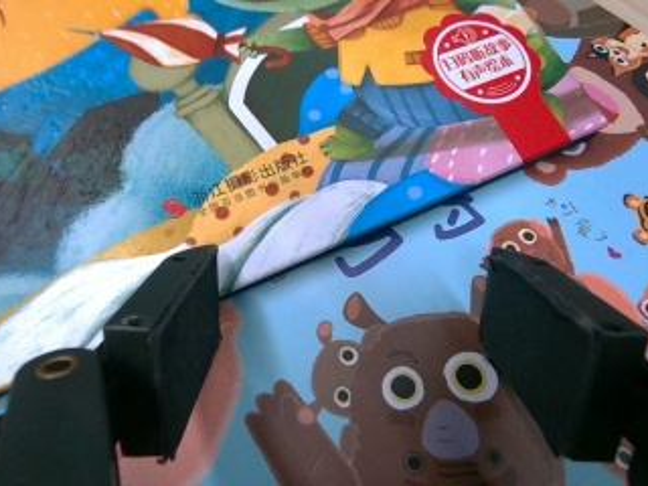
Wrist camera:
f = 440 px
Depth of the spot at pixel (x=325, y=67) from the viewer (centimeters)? Approximately 12.2 cm.
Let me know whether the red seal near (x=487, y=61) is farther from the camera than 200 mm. No.
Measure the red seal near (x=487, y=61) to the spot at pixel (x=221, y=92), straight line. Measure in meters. Approximately 0.079 m.
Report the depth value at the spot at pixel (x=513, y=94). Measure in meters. Approximately 0.132 m.
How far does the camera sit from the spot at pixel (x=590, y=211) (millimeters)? Approximately 125 mm.
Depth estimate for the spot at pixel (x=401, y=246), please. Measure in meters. Approximately 0.117 m.
